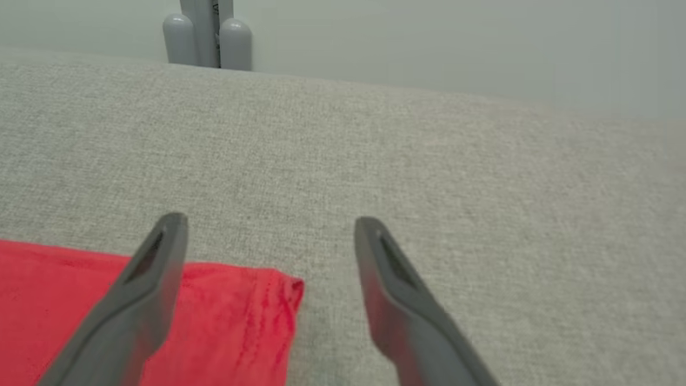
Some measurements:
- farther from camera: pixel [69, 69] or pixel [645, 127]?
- Pixel [645, 127] is further away.
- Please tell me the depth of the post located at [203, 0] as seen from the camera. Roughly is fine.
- Estimated at 48 cm.
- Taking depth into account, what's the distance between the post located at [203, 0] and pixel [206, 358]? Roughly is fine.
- 47 cm or so.
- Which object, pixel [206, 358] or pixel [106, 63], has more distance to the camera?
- I'd go with pixel [106, 63].
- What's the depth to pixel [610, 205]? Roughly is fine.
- Approximately 21 cm.
